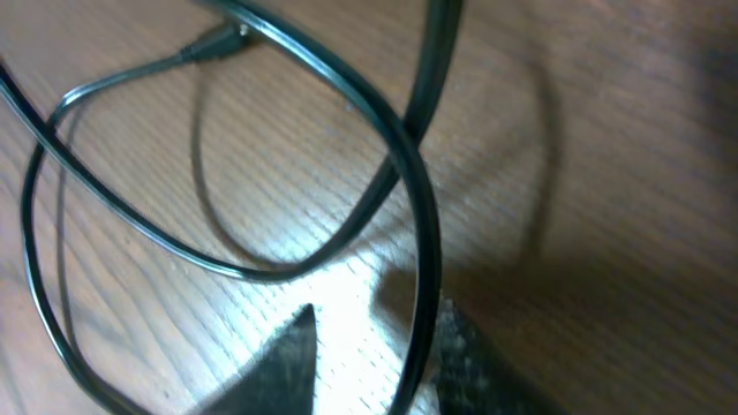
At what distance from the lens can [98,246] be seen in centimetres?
15.5

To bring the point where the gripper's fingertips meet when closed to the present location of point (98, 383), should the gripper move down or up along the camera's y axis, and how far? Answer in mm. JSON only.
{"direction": "down", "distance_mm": 37}

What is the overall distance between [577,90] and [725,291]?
5.8 cm

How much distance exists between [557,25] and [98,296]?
191 mm

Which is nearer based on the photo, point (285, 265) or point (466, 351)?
point (466, 351)

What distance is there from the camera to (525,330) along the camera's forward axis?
0.10m

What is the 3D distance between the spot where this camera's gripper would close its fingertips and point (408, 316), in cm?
2.0

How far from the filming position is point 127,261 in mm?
149

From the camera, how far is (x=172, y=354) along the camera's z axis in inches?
5.45

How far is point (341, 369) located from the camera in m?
0.12

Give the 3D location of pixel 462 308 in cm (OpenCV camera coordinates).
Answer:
(2.7, 2.9, 10.5)

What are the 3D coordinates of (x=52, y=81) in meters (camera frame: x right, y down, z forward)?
(-0.144, -0.057, 0.170)

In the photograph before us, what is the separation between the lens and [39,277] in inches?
6.54

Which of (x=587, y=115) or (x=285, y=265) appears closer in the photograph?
(x=587, y=115)

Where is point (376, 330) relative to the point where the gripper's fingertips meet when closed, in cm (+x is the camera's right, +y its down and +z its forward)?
(0.3, 0.3, 1.8)

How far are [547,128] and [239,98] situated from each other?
0.10 meters

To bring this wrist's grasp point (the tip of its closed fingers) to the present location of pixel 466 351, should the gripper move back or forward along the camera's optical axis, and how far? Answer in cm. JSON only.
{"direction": "back", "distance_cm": 2.6}

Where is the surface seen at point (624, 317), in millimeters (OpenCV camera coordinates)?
(64, 28, 92)

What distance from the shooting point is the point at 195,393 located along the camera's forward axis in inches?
5.27

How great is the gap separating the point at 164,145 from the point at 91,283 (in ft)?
0.22

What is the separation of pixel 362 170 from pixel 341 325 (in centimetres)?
4.9

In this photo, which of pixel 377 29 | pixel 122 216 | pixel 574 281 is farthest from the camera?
pixel 122 216

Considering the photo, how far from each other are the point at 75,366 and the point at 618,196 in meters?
0.21

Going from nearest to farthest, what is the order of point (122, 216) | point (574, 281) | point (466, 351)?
1. point (466, 351)
2. point (574, 281)
3. point (122, 216)

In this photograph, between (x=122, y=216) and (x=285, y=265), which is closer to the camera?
(x=285, y=265)

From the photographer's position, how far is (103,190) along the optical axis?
155 millimetres

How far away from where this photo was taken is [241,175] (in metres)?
0.13
